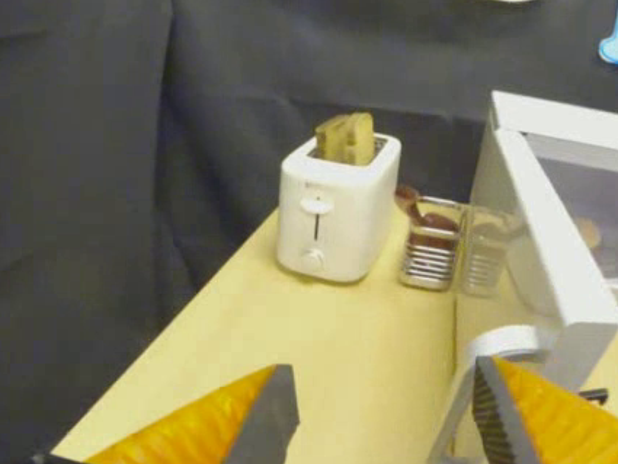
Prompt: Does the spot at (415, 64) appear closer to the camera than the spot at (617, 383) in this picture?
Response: no

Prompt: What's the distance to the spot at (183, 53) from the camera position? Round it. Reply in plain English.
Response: Approximately 90 centimeters.

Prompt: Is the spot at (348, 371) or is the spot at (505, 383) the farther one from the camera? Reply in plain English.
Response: Probably the spot at (348, 371).

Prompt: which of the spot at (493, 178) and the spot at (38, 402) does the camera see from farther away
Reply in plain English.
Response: The spot at (38, 402) is the farther one.

